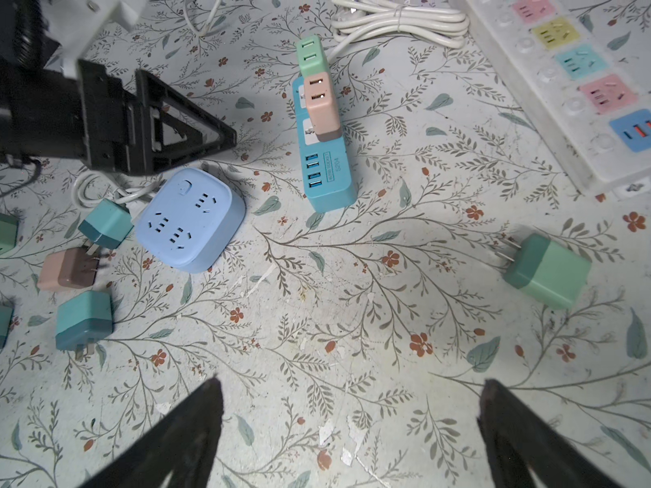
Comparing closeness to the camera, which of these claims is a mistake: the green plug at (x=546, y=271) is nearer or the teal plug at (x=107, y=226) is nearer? The teal plug is nearer.
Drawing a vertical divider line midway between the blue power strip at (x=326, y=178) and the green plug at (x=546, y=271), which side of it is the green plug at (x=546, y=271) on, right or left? Right.
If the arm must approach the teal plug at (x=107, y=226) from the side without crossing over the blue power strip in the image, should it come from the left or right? Left.
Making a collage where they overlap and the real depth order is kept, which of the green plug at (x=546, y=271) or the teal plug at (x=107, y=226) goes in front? The green plug.
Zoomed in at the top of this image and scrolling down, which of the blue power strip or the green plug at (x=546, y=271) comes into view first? The blue power strip.
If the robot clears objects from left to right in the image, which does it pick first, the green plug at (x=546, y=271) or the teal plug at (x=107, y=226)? The teal plug.
